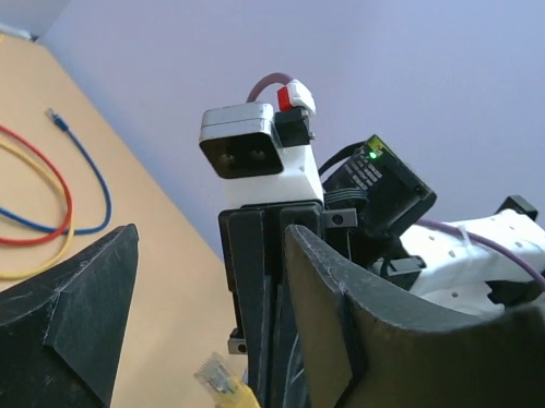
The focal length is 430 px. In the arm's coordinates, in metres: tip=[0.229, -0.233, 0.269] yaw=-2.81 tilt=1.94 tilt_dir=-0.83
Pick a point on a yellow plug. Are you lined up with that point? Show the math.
Yellow plug: at (236, 400)
Where the gripper would land if it went straight down: below the picture
Gap right in the picture: about 0.054 m
Gap up in the picture: about -0.009 m, after correcting for the viewing angle (in raw pixels, the point is above the landing spot)
Picture right, in the arm's axes = (cos(yaw), sin(yaw)) = (cos(-2.81), sin(-2.81)) = (-0.946, -0.326)
Picture up, in the arm's axes = (-sin(yaw), cos(yaw)) = (0.326, -0.946)
Move = gap right * picture right + gap up * picture up = 0.054 * (-0.946, -0.326) + (-0.009) * (0.326, -0.946) = (-0.054, -0.009) m
New position = tip + move = (0.229, -0.233) + (-0.054, -0.009) = (0.175, -0.242) m
Distance to move = sqrt((-0.054)^2 + (-0.009)^2) = 0.055 m
Lined up (within 0.02 m)? 0.055 >= 0.02, so no
